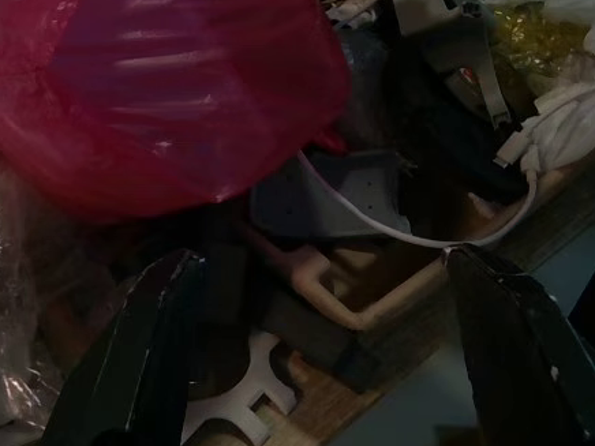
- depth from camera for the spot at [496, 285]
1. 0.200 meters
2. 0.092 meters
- 2
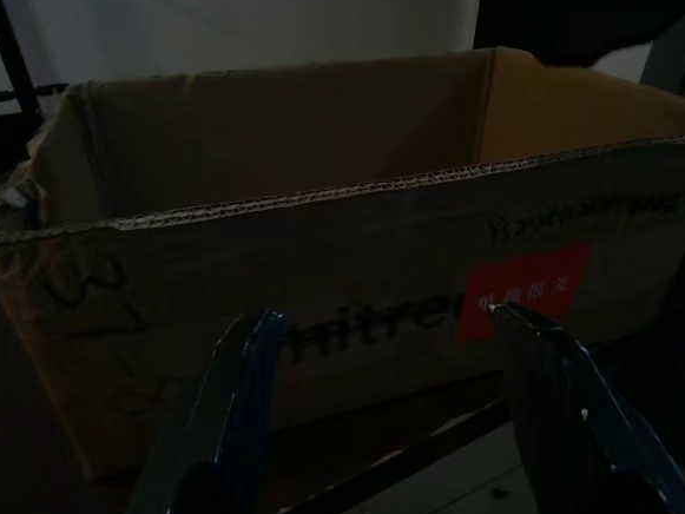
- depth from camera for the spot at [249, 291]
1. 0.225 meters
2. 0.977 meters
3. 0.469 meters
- 1
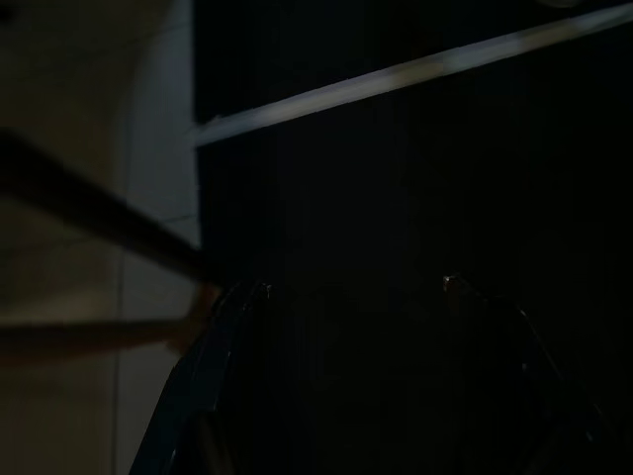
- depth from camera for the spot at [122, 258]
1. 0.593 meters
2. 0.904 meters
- 2
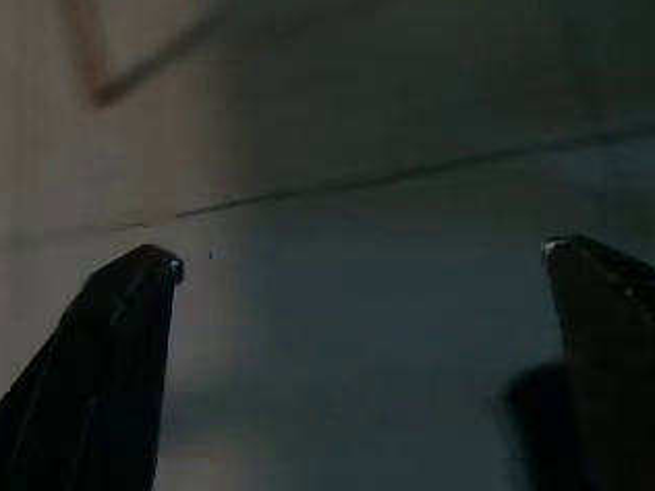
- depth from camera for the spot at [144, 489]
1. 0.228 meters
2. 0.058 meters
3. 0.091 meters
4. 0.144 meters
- 3
